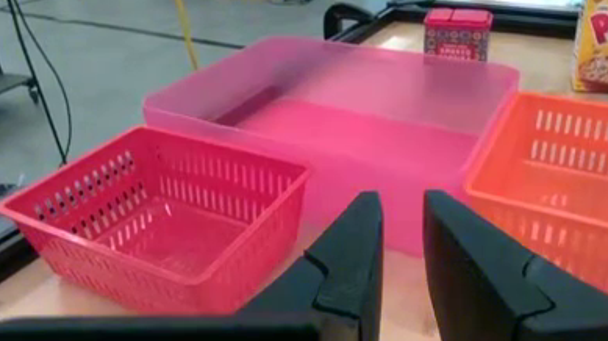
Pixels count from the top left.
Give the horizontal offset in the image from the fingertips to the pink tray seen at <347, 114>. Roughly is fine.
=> Left 15 millimeters.
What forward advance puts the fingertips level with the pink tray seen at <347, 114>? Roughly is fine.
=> 379 millimeters.
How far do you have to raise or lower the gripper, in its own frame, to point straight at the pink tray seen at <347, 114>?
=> Down 113 millimeters.
